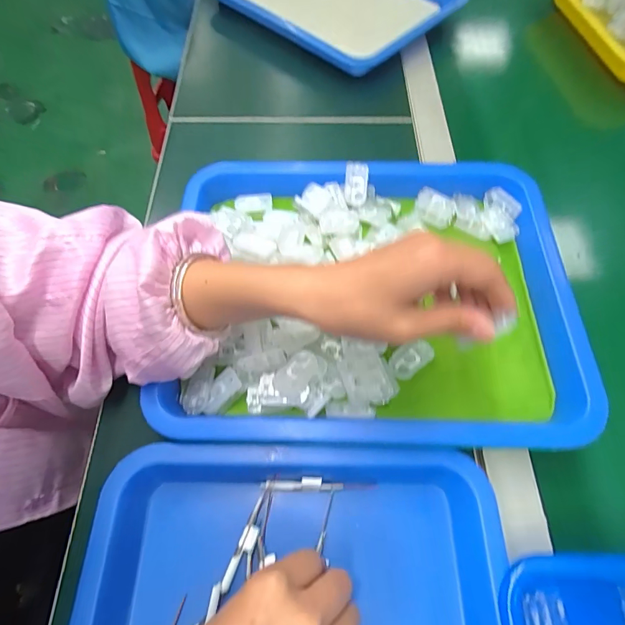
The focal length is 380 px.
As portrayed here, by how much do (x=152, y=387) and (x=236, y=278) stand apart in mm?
106

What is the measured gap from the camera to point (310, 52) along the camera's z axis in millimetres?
504

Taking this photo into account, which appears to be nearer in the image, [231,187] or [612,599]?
[612,599]

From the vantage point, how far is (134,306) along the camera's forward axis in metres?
0.252

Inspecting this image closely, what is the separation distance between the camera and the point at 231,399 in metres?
0.293

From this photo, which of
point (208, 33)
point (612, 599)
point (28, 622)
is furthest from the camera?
point (208, 33)

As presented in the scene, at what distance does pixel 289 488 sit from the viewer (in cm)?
27.9

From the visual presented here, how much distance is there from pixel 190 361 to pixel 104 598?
16.4cm

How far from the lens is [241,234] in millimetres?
348

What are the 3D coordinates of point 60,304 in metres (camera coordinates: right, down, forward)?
(-0.168, -0.005, 0.255)

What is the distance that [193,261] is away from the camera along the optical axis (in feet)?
0.852

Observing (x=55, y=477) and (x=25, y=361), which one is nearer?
(x=25, y=361)

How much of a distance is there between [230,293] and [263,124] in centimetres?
31.7

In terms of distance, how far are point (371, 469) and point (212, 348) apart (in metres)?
0.141

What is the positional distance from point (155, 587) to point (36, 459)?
122mm

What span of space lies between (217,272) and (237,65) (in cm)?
47.7

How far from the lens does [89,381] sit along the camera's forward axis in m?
0.273

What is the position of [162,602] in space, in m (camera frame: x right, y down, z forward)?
(-0.099, 0.191, 0.251)

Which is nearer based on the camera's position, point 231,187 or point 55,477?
point 55,477

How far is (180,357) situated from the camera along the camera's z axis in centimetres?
24.8

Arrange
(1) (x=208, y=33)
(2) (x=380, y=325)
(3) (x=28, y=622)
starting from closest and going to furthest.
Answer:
(2) (x=380, y=325) < (3) (x=28, y=622) < (1) (x=208, y=33)

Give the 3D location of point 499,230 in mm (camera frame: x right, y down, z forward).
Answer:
(174, -77, 356)

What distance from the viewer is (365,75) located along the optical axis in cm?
50.9
